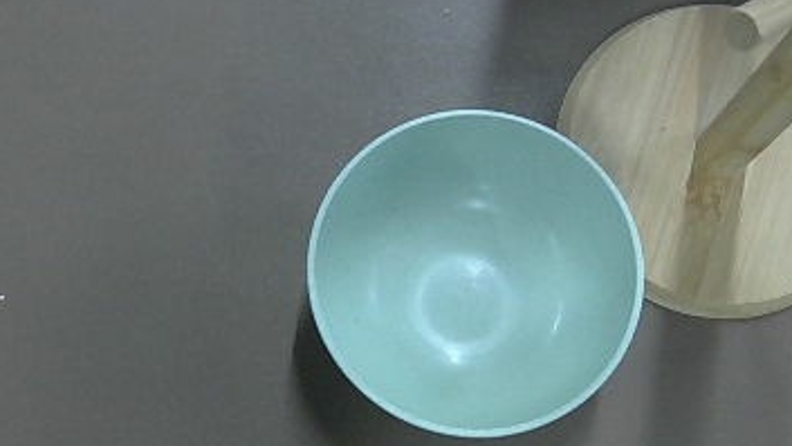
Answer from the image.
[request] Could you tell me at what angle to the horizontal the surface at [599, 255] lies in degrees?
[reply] 57 deg
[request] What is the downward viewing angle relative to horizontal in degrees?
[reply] 74 deg
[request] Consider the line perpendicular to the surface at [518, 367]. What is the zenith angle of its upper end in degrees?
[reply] 41 deg
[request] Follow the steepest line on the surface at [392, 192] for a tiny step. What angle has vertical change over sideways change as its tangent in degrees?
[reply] 54 deg
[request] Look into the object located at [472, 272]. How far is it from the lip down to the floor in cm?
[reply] 4.5 centimetres
